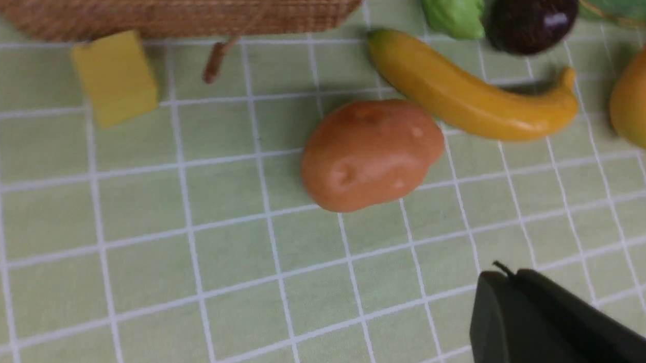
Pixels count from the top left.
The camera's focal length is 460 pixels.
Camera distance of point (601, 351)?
~79mm
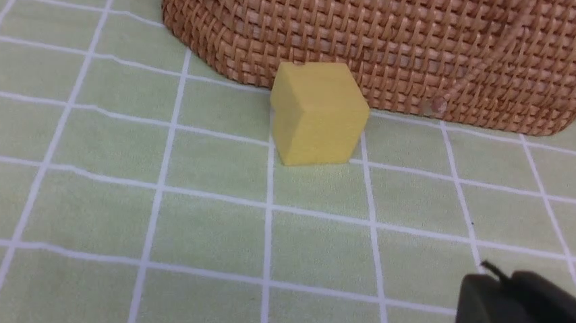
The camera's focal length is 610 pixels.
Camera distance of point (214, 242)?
~242mm
